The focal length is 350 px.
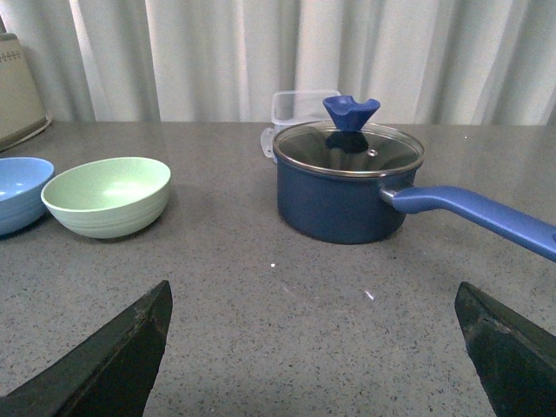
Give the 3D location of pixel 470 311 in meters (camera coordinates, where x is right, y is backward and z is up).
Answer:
(0.052, -0.093, -0.027)

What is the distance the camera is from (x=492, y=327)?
84mm

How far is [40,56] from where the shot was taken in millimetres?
728

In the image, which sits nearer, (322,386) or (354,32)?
(322,386)

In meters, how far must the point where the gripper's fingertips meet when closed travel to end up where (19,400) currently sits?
0.067

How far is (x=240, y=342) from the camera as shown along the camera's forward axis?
10.69 inches

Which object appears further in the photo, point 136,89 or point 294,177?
point 136,89

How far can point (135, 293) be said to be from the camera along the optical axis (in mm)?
319

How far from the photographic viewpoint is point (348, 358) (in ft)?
0.851

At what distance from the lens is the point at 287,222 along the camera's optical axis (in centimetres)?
41.7

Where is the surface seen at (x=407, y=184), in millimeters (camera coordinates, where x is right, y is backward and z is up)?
(132, -354, 29)

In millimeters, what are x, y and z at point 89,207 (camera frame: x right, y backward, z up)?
(-231, -421, 7)

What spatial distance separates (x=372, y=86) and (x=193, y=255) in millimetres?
579

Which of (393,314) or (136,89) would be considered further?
(136,89)

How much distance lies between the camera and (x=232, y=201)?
46.9cm

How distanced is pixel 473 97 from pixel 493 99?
0.069 metres

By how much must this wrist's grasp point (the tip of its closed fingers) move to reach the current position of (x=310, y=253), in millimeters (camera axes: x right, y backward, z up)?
(26, -270, -21)

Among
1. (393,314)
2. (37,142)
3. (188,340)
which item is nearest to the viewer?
(188,340)

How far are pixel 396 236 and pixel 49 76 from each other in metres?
0.800

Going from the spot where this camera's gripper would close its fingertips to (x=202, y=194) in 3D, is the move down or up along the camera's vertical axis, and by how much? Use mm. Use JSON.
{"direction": "up", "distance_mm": 49}

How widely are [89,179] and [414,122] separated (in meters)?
0.674

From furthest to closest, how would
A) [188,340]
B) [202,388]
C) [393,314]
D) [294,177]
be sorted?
[294,177] > [393,314] > [188,340] > [202,388]

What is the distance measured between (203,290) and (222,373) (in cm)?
8.9

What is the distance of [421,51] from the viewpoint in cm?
69.7

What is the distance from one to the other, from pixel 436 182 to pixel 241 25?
0.483 metres

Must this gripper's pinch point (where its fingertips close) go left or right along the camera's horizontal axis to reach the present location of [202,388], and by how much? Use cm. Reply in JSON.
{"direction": "left", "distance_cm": 6.1}

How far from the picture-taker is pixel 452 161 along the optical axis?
0.593 meters
